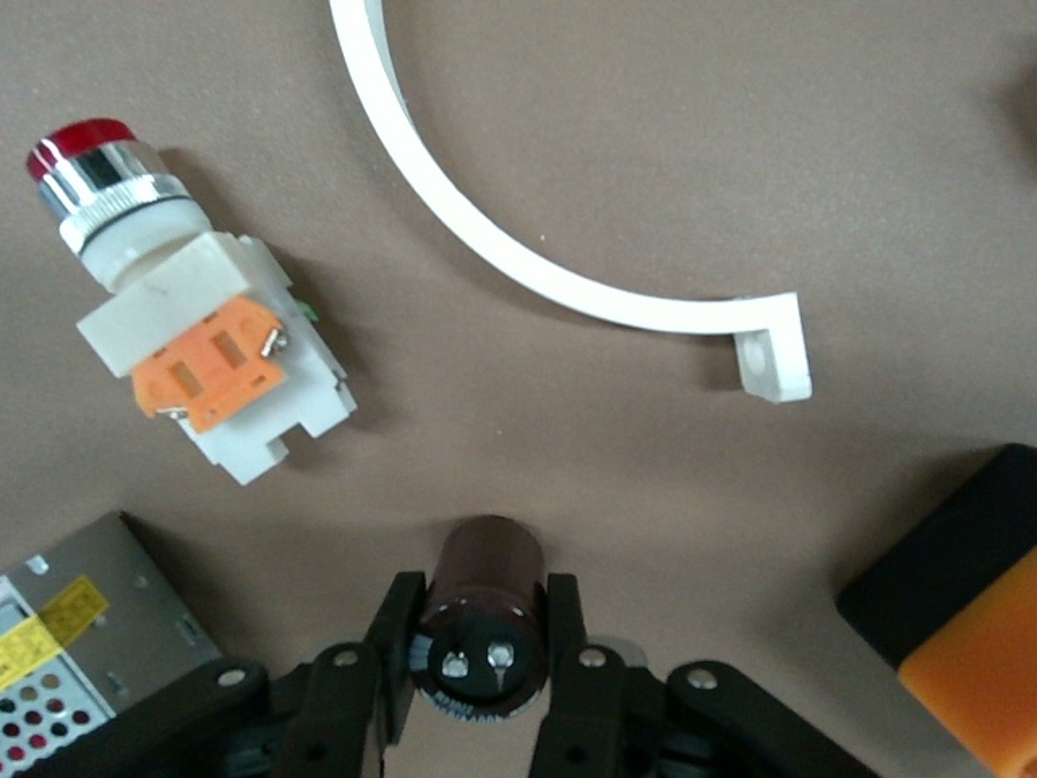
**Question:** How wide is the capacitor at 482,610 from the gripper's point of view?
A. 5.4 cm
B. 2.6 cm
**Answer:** B.

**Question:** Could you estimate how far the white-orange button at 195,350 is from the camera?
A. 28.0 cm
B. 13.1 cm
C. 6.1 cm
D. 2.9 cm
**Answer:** B.

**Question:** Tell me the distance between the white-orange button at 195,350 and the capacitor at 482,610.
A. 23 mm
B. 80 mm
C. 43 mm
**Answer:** B.

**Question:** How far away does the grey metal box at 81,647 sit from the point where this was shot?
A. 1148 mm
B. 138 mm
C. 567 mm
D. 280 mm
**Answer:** B.

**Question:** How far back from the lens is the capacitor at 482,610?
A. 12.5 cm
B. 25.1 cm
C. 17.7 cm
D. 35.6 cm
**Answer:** A.

